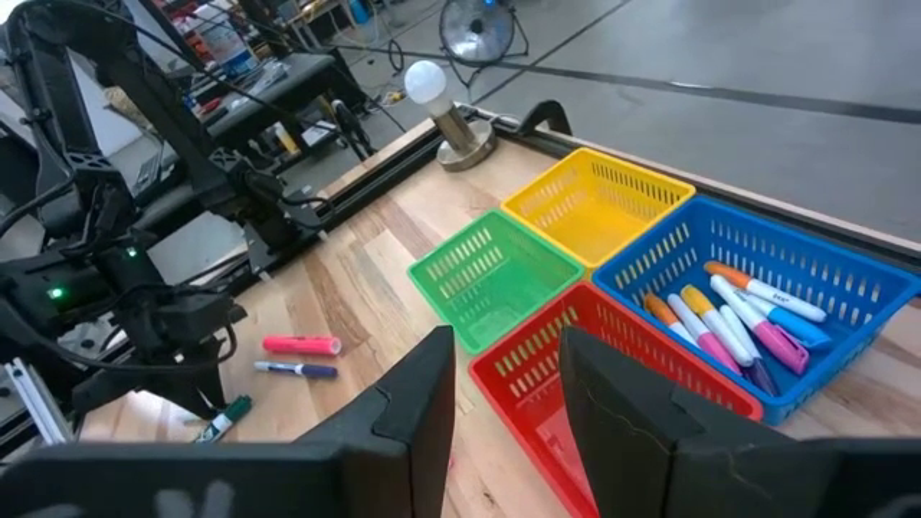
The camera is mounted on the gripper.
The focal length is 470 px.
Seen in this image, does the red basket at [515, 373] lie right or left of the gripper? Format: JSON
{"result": "right"}

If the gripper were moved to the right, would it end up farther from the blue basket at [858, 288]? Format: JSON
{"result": false}

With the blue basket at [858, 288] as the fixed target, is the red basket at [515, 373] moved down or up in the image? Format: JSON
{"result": "up"}

